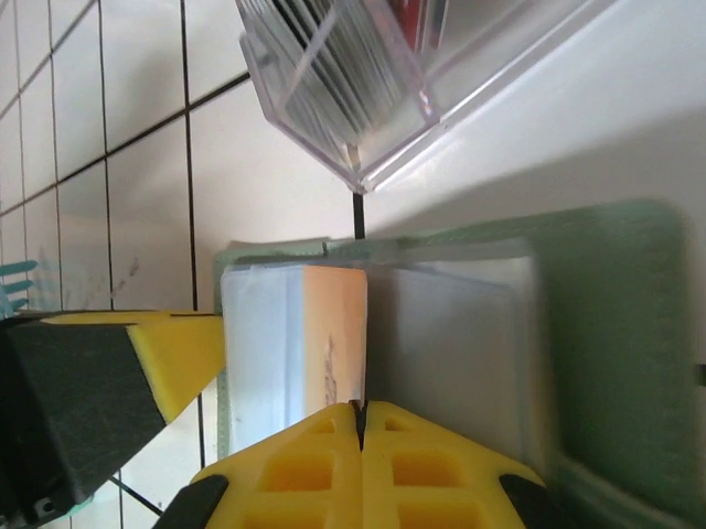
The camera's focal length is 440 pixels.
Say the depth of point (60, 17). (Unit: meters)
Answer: 0.315 m.
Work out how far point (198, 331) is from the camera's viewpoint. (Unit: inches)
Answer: 6.2 in.
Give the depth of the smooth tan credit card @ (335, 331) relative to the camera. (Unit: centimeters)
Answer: 11.4 cm.
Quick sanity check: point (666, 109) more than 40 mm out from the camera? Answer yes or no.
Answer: Yes.
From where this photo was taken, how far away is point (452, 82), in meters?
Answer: 0.110 m.
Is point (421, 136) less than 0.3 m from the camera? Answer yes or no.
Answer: Yes.
